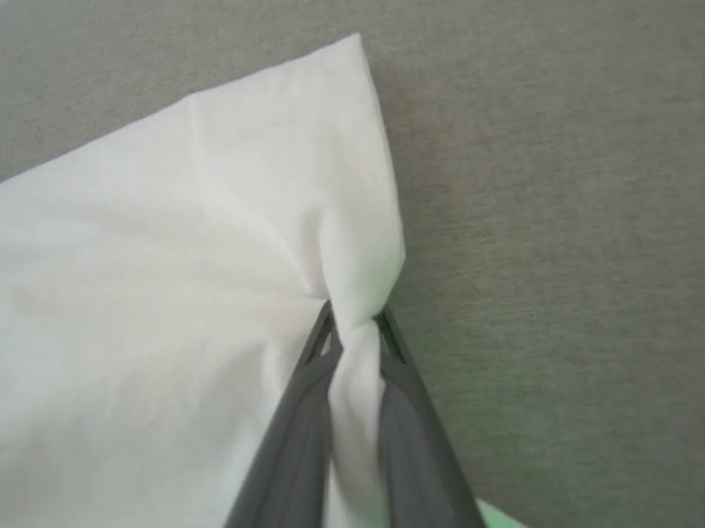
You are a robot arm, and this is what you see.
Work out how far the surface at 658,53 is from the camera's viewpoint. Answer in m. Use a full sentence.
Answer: Judging by eye, the surface at 658,53 is 0.131 m from the camera.
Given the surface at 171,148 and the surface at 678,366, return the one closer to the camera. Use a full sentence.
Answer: Of the surface at 171,148 and the surface at 678,366, the shallower in depth is the surface at 678,366.
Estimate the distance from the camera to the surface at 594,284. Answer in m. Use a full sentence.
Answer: The distance from the camera to the surface at 594,284 comes out to 0.111 m.
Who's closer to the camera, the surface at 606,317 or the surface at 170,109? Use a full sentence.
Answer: Between the surface at 606,317 and the surface at 170,109, the one closer to the camera is the surface at 606,317.
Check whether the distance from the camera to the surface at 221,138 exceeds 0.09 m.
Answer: yes
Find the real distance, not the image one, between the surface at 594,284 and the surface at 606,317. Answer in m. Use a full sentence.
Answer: A string stretched from the surface at 594,284 to the surface at 606,317 would measure 0.011 m.
